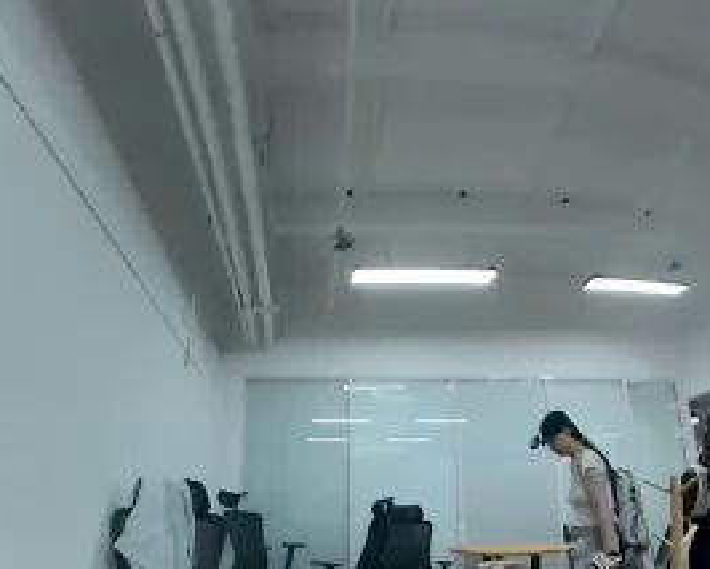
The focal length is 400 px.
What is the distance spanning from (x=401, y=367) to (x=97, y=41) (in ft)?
12.672

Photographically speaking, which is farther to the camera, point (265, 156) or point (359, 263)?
point (359, 263)

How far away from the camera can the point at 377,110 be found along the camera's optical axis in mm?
3237

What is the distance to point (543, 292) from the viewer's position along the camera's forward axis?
5.058 m

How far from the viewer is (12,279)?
2.997ft

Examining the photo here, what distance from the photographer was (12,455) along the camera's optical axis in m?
0.793

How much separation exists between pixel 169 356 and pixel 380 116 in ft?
7.899

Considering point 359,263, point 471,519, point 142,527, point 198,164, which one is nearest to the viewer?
point 142,527

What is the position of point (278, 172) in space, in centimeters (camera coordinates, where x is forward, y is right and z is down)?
(364.9, -63.2, -101.1)

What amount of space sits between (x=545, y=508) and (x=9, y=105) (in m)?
5.102

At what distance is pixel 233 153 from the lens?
6.960 feet

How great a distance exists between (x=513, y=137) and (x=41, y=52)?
11.188ft

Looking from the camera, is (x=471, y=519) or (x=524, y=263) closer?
(x=471, y=519)

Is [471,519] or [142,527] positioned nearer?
[142,527]

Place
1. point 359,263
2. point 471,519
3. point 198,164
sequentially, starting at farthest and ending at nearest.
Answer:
1. point 359,263
2. point 471,519
3. point 198,164

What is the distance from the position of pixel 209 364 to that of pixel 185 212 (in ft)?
4.607

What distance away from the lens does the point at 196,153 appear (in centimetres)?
197.4

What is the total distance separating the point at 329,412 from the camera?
405.6cm

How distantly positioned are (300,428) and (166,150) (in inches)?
112.07

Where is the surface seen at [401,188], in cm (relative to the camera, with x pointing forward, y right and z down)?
(398.3, 44.3, -88.2)

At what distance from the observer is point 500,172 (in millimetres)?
3893

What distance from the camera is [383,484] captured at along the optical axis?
3790 mm

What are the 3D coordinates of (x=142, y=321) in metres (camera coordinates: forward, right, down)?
(1.971, -1.122, 0.170)
